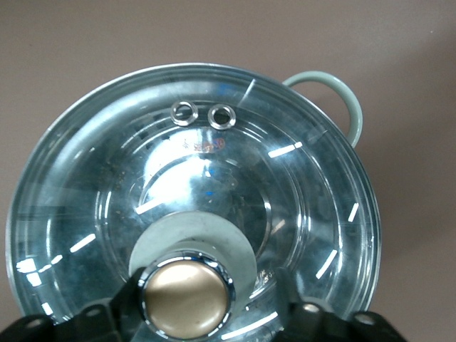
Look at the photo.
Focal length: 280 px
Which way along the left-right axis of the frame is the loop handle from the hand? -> Right.
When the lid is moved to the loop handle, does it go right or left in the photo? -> Right.
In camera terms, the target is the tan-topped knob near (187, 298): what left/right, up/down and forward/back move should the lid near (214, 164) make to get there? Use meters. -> Left: 0.008m, down: 0.063m, back: 0.071m.
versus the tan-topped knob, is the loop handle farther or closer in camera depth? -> Farther.
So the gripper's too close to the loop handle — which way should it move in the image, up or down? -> Down.
